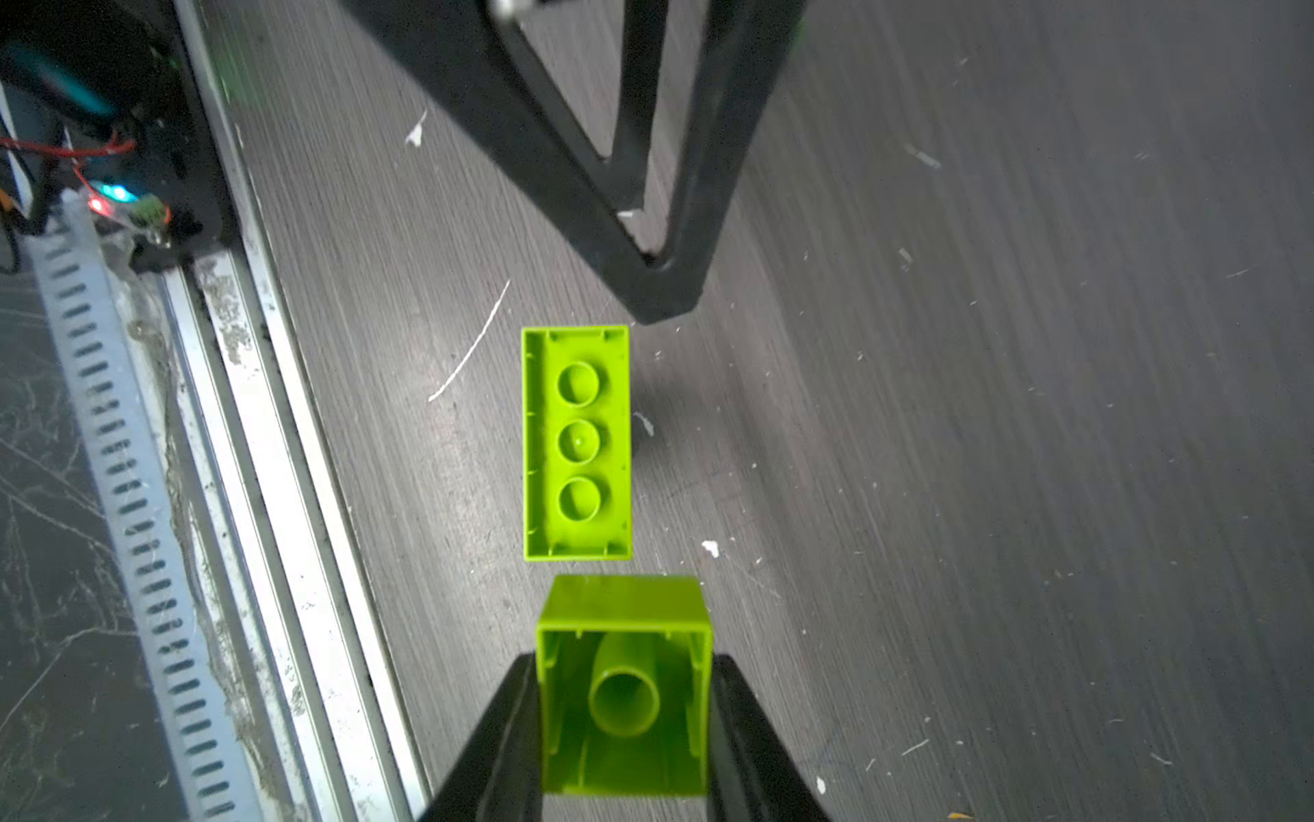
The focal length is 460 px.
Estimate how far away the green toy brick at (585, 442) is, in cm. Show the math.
Actual size: about 3.1 cm
Edge pixels: (523, 444), (630, 442)
Apparent size = sqrt((630 - 523)^2 + (444 - 442)^2) = 107 px
Depth = focal length * actual size / apparent size = 460 * 3.1 / 107 = 13.3 cm
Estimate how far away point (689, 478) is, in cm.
25.9
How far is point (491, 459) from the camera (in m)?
0.262
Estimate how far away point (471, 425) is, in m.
0.262
